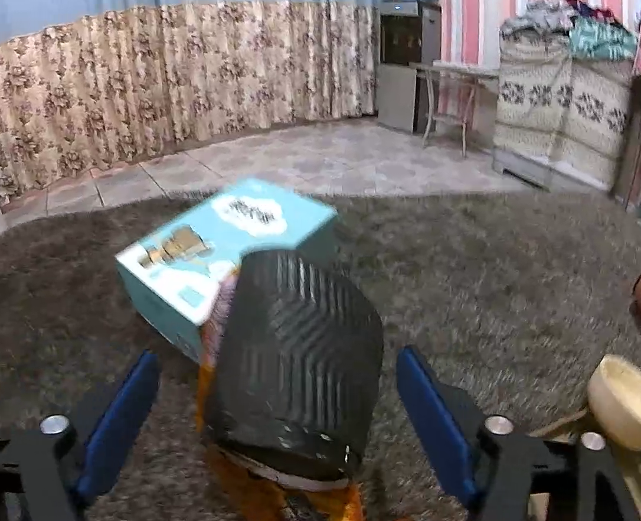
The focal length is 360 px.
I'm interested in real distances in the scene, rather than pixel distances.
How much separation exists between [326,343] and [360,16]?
2.87 meters

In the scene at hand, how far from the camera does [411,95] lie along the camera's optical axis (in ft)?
7.77

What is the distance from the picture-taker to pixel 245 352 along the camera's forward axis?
0.11 m

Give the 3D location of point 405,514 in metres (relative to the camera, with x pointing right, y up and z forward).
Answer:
(0.037, -0.100, 0.117)

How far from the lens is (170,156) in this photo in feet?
6.69

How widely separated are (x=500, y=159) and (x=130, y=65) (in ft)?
7.08

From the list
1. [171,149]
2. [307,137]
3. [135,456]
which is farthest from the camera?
[307,137]

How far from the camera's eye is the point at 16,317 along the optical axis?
17.9 cm

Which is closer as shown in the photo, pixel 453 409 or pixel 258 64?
pixel 453 409

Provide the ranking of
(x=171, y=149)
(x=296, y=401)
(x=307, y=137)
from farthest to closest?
(x=307, y=137), (x=171, y=149), (x=296, y=401)

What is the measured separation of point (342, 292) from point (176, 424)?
0.316 ft

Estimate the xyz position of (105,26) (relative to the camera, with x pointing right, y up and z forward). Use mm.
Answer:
(-1100, 1265, 1397)

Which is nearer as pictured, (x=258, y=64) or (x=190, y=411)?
(x=190, y=411)

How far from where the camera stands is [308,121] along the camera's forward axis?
8.389ft

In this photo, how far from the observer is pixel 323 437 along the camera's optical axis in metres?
0.10

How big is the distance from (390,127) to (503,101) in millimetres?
1025

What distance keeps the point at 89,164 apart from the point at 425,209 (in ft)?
6.82

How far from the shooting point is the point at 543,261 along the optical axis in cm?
24.4

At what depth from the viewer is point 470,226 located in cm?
27.5

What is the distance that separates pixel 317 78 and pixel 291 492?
2676mm

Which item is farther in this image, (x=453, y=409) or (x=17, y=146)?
(x=17, y=146)

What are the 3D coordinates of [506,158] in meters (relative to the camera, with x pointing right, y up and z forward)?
(1.081, 0.572, 1.849)

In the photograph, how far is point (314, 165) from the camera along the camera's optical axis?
1.88 metres
